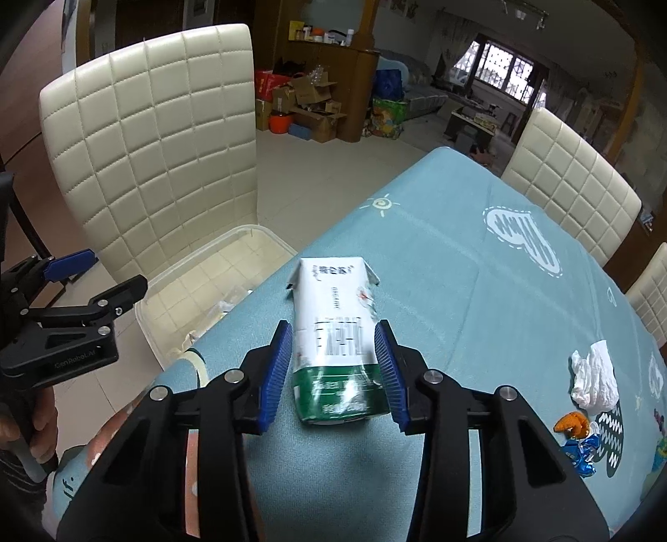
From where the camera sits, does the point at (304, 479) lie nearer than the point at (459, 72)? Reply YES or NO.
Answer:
YES
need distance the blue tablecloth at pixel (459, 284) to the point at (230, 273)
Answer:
392 mm
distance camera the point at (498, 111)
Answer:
3798 mm
